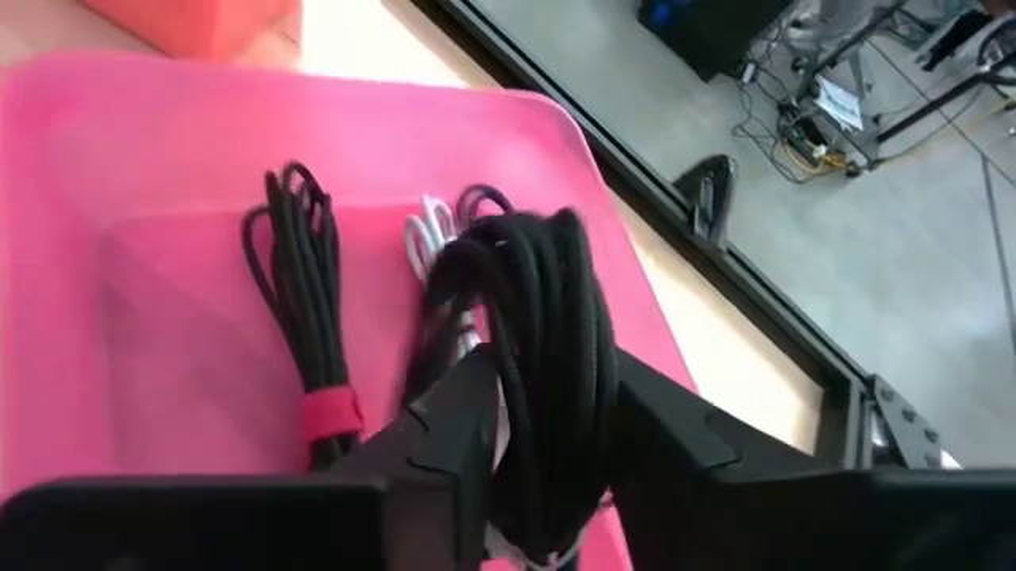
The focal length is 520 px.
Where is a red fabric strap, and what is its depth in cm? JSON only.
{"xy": [334, 417], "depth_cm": 15.7}
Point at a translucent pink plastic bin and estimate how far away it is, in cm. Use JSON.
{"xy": [150, 389], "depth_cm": 16.7}
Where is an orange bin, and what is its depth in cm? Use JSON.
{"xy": [196, 29], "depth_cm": 20.0}
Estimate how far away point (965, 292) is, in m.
2.569
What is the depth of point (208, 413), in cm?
17.2
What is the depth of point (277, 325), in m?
0.195
